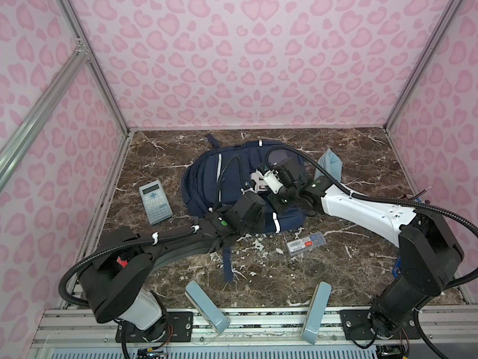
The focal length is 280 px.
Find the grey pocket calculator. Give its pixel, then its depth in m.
(157, 208), 0.970 m
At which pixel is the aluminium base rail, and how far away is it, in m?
(278, 334), 0.737 m
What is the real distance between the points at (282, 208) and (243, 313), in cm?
31.2
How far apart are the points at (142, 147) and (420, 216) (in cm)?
102.2
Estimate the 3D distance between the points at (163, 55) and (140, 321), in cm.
82.7
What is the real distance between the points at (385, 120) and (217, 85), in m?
0.77
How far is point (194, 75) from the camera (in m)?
1.07
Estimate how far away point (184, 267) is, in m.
0.86
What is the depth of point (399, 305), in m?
0.59
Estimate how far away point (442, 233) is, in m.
0.47
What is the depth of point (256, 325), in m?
0.76
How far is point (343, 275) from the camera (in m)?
0.84
